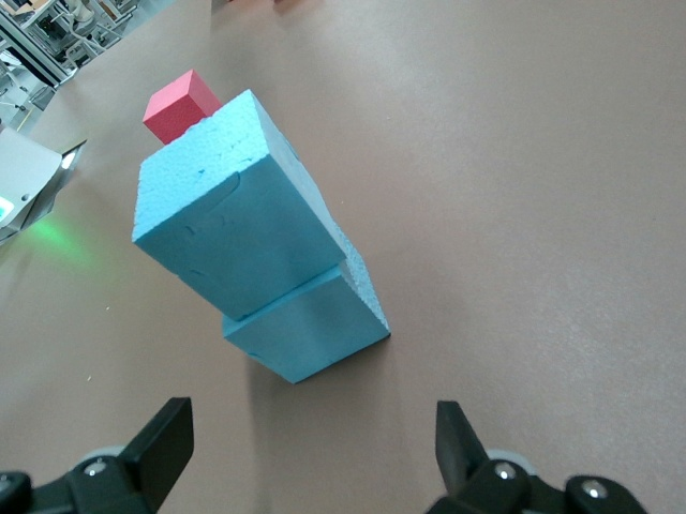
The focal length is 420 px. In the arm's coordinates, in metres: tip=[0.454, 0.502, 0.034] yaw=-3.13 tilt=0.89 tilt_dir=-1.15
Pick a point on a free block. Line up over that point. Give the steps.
Free block: at (184, 101)
Spot straight below the gripper: (365, 438)
Gap right in the image ~ -0.160 m
Gap up in the image ~ 0.335 m
Image right, in the arm's axes = (cos(yaw), sin(yaw)) = (cos(-3.13), sin(-3.13)) = (-1.000, -0.012)
Image up, in the arm's axes = (-sin(yaw), cos(yaw)) = (0.012, -1.000)
Move = gap right * image right + gap up * image up = -0.160 * (-1.000, -0.012) + 0.335 * (0.012, -1.000) = (0.164, -0.333) m
New position = tip + move = (0.454, 0.502) + (0.164, -0.333) = (0.618, 0.169) m
Length of the move = sqrt(0.164**2 + (-0.333)**2) = 0.371 m
Lined up before the move (within 0.02 m)? 0.371 >= 0.02, so no
